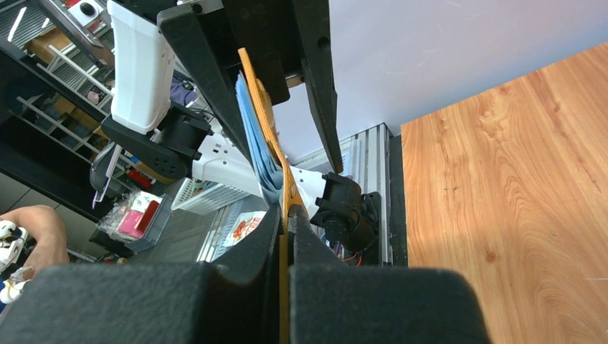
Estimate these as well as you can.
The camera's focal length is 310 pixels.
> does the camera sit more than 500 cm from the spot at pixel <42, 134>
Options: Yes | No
No
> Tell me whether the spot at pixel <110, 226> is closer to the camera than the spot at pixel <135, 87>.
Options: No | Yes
No
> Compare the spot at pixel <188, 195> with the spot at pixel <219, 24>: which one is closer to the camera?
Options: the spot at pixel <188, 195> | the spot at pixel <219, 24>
the spot at pixel <219, 24>
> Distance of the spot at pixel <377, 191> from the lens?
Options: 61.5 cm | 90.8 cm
61.5 cm
